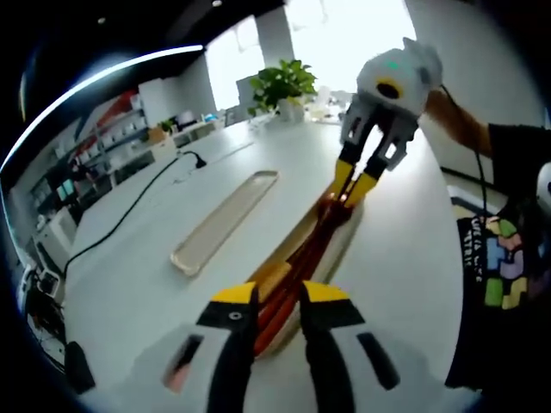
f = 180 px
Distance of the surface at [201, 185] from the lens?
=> approx. 37.5 centimetres
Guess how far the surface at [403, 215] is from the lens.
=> approx. 19.3 centimetres
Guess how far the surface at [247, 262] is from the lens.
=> approx. 18.1 centimetres
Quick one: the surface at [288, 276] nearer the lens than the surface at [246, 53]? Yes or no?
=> yes
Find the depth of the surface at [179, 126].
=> approx. 251.6 centimetres
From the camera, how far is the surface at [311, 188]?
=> approx. 28.2 centimetres
